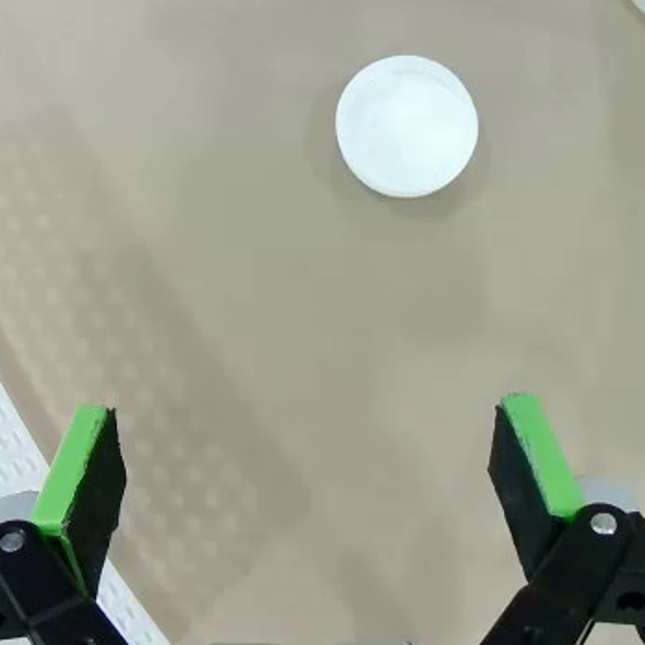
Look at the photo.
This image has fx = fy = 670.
what depth is the white cap at column 406, row 125 at
Give it in centimeters.
~24.9 cm
Is the breadth of the white cap at column 406, row 125 smaller than 7.5 cm? (yes/no)
yes
